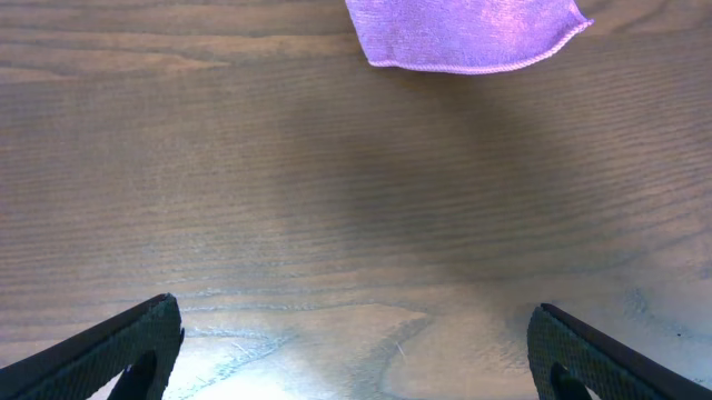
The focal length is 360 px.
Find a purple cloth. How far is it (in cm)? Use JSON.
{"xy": [458, 37], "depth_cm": 23.5}
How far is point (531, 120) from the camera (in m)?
0.246
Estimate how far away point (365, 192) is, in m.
0.229
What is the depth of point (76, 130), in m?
0.229
